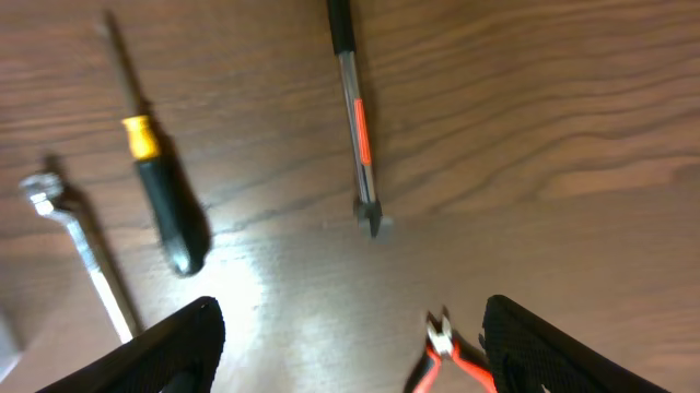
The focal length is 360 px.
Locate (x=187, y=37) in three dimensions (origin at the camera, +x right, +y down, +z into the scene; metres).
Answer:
(-0.087, -0.086, 0.193)

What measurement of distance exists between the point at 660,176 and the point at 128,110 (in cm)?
35.5

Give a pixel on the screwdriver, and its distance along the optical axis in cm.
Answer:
(165,207), 20.5 cm

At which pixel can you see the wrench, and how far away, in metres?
(82, 246), 0.217 metres

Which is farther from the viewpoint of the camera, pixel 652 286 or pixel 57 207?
pixel 652 286

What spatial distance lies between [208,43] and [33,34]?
89 mm

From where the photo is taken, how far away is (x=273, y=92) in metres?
0.21

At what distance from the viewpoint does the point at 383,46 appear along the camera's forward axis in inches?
8.09

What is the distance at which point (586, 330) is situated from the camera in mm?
289

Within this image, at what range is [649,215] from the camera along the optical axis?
26.1cm

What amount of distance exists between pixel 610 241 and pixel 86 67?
1.197 ft

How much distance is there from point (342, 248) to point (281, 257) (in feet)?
0.14

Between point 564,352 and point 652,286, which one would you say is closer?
point 564,352

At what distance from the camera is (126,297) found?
0.24 meters

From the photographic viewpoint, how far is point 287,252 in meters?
0.24

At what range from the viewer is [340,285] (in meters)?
0.25

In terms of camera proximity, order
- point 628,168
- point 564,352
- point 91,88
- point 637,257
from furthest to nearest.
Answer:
point 637,257
point 628,168
point 91,88
point 564,352

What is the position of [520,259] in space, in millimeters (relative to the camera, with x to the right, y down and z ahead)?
(128, 48, 261)

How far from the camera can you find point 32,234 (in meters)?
0.22
